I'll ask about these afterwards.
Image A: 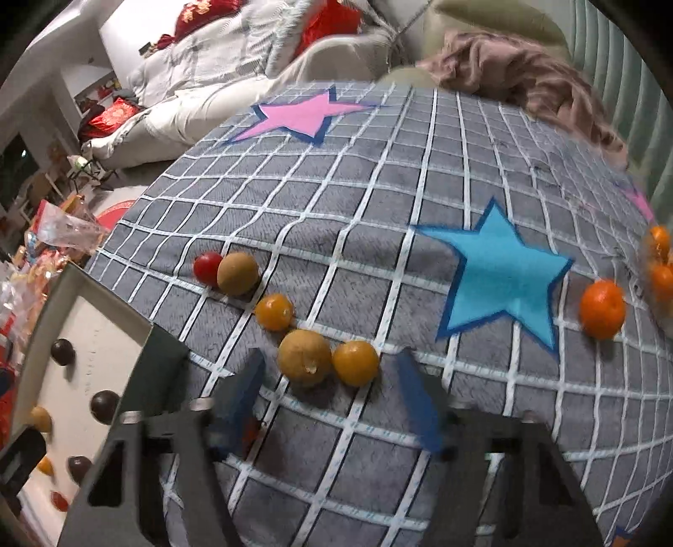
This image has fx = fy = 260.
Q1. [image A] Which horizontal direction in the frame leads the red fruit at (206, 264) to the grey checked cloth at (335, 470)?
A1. Right.

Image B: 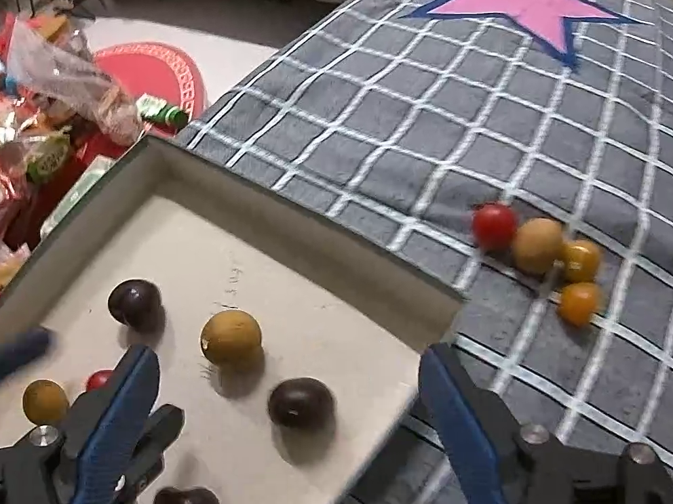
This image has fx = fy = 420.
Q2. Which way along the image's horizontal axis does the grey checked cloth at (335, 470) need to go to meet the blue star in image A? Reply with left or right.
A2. Right.

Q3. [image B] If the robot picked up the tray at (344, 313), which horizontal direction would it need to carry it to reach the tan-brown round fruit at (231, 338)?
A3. Left.

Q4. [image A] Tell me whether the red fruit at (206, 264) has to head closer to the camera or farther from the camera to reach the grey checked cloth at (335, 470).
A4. Closer.

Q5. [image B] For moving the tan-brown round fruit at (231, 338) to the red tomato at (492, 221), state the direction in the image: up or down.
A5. Up.

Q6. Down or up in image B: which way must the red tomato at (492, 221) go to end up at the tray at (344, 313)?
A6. Down.

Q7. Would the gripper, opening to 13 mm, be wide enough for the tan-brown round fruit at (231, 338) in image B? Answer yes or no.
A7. No.

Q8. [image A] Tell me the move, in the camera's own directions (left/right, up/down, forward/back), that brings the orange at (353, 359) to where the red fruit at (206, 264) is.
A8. 90 mm left; 47 mm up; 41 mm forward.

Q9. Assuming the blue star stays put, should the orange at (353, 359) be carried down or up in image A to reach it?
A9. Up.

